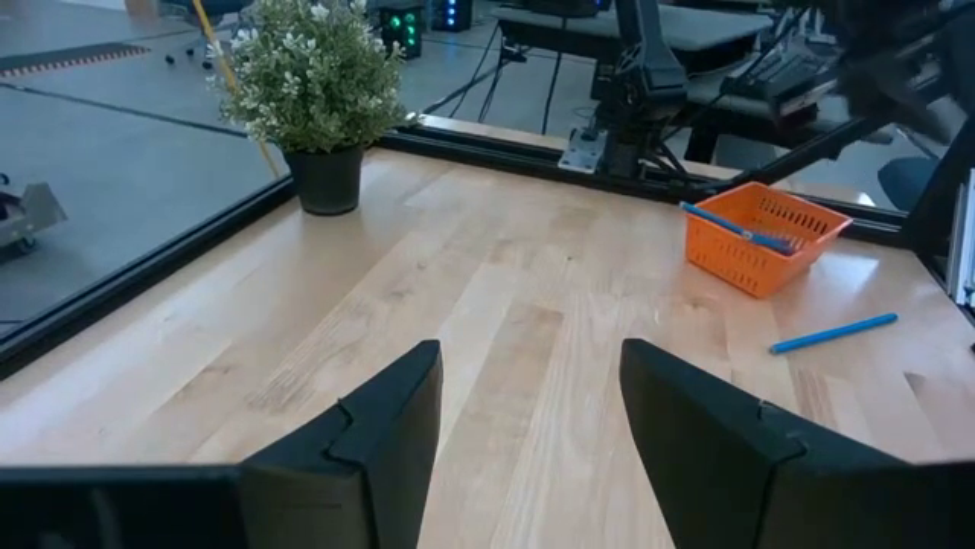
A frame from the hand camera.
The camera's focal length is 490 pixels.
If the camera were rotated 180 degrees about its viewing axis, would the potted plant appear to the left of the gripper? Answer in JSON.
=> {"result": "no"}
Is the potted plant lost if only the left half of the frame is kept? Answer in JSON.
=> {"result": "no"}
